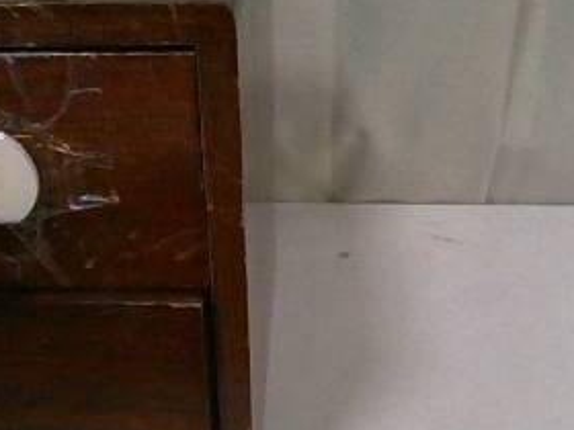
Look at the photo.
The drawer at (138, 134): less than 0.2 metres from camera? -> No
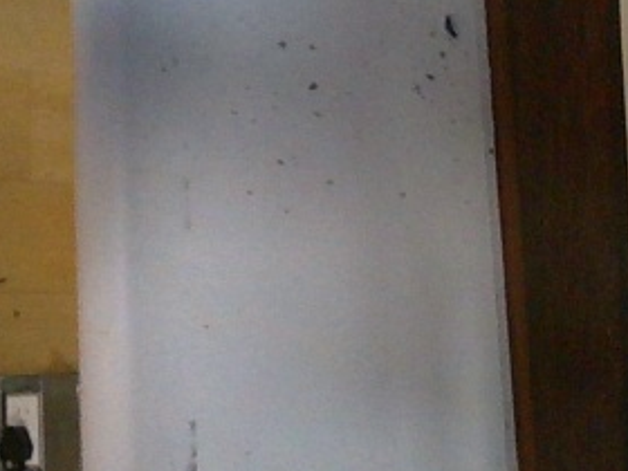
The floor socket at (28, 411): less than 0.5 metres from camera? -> No
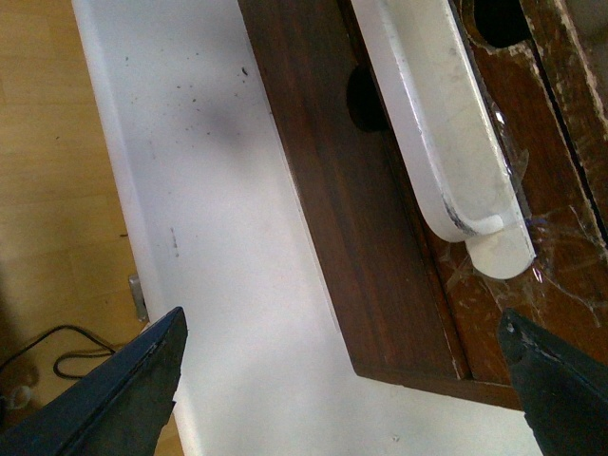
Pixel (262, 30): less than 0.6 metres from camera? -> Yes
